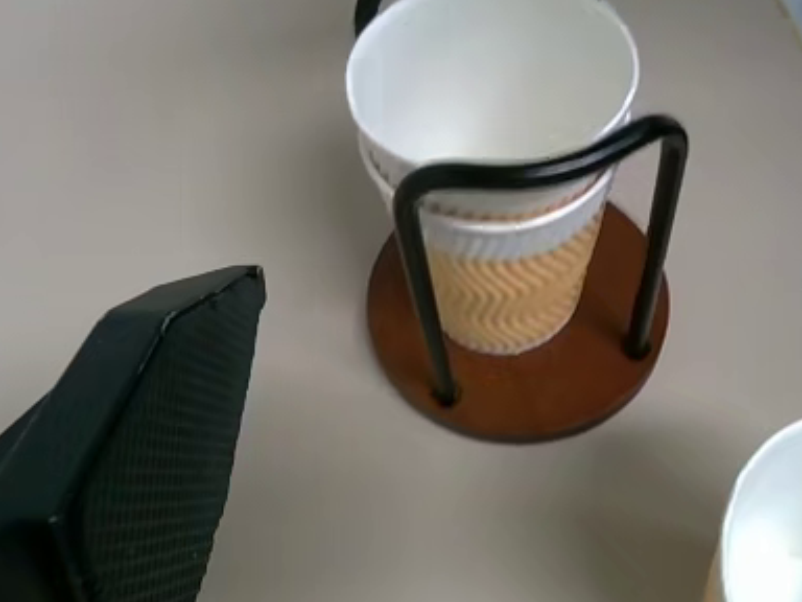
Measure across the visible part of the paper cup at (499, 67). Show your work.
True span ≈ 7.6 cm
Edge pixels: (350, 97), (633, 41)
Span in the image = √((633 − 350)² + (97 − 41)²) = 288 px
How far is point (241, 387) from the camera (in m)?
0.095
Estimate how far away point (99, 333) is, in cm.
7.5
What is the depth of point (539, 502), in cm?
26.2
